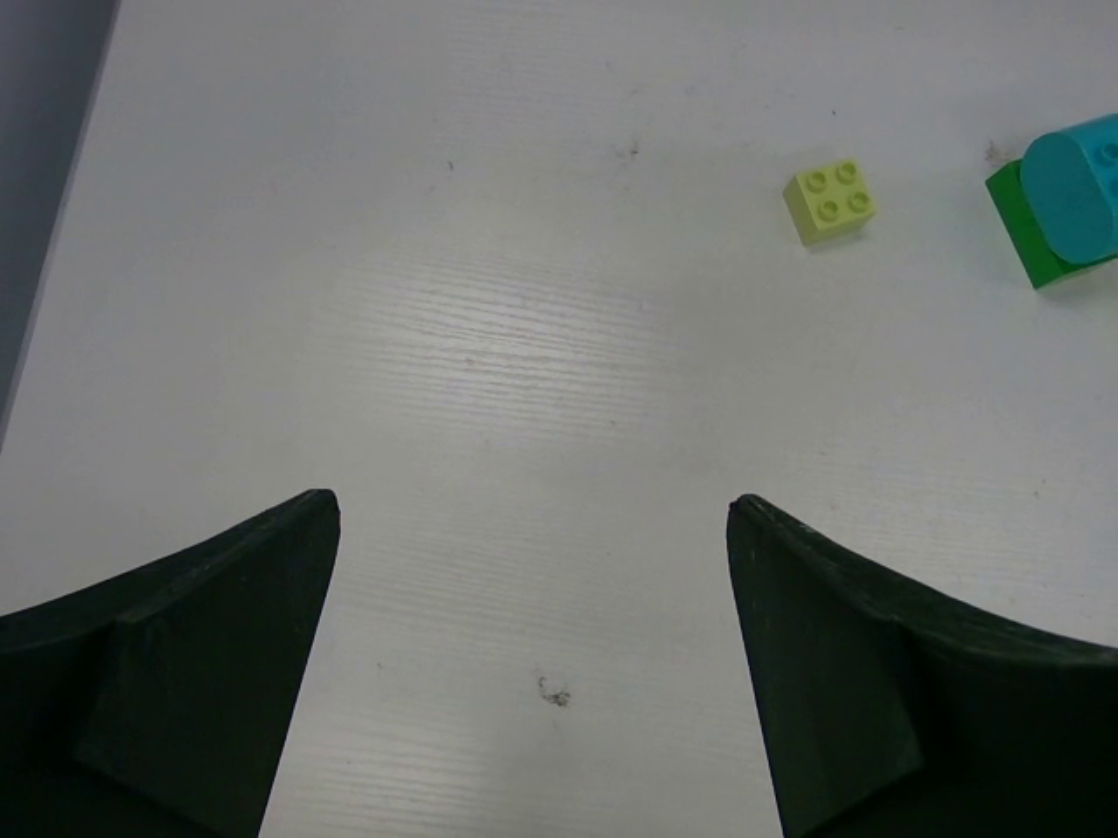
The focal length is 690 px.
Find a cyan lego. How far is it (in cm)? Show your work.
Pixel: (1069, 170)
Edges: (1069, 128), (1069, 262)
Span in pixels = 262 - 128 = 134 px
Physical span ≈ 5.9 cm
Depth = focal length × physical span / span in pixels = 690 × 5.9 / 134 = 30.4 cm
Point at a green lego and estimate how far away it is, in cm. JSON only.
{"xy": [1042, 262], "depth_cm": 33.3}
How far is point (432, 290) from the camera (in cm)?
34.0
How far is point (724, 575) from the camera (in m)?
0.318
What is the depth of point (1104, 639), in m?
0.314
